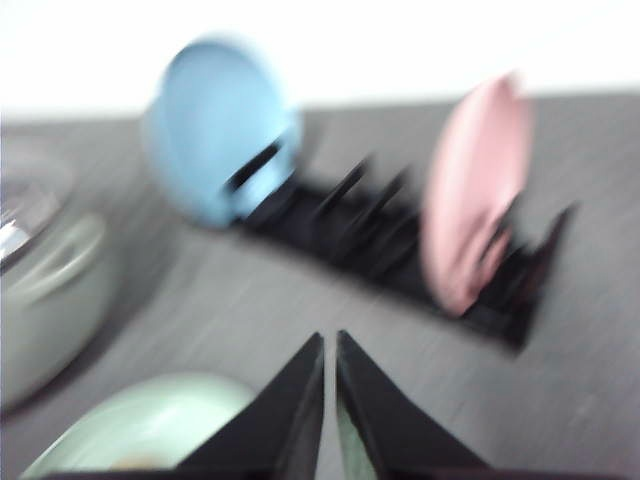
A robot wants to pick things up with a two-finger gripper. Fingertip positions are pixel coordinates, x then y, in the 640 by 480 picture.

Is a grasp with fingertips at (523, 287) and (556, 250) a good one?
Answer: No

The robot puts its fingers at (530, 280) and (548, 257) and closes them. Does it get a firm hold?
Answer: No

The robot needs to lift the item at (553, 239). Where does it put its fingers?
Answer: [[516, 267], [559, 282]]

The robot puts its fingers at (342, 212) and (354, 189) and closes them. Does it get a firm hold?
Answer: No

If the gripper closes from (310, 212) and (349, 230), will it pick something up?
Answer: Yes

